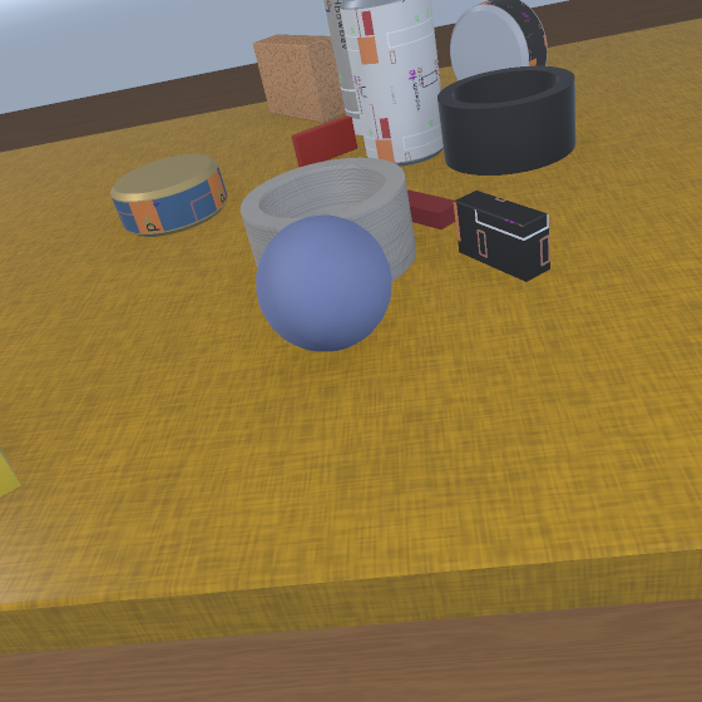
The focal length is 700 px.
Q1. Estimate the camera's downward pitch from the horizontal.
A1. 34 deg

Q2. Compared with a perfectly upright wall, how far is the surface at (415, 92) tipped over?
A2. 0 deg

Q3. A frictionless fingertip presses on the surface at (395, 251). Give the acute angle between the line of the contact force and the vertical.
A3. 90 deg

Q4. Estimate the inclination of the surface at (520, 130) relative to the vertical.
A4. 0 deg

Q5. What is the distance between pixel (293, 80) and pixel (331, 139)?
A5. 144 millimetres

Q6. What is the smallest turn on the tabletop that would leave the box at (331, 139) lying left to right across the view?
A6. 30 deg

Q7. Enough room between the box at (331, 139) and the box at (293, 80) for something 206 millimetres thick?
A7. no

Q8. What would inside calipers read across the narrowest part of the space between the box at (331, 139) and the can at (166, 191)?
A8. 70 millimetres

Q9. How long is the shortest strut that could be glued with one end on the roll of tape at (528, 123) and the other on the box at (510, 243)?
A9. 103 millimetres

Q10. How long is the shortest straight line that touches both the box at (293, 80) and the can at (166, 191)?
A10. 166 millimetres

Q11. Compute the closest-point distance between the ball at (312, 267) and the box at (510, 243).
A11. 67 millimetres

